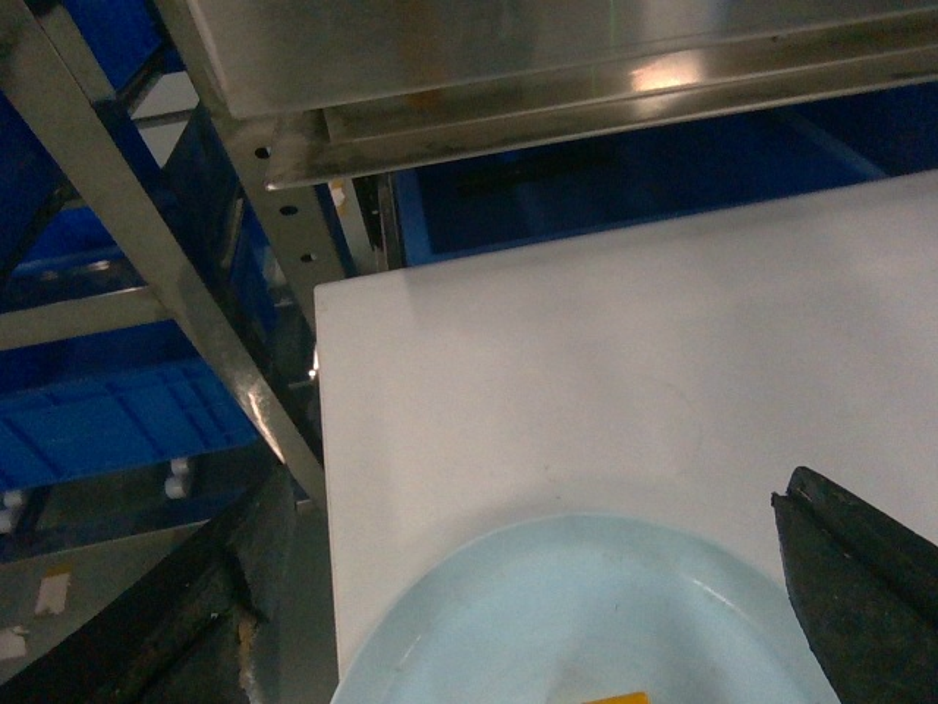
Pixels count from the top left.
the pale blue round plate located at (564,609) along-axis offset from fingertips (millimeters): 67
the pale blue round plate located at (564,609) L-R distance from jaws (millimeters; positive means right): 24
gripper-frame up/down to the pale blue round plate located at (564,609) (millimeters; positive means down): 115
